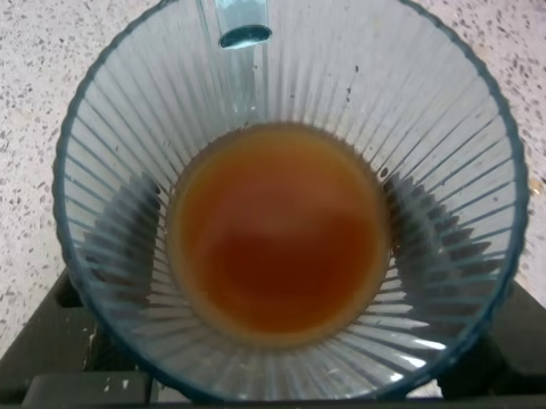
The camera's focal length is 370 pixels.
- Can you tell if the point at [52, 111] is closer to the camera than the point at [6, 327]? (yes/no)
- No.
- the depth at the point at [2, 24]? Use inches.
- ~8.6 inches.
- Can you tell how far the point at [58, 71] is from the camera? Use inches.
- ~8.1 inches.
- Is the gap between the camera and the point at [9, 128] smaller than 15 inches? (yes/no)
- Yes.
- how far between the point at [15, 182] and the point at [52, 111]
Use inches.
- ~1.8 inches.
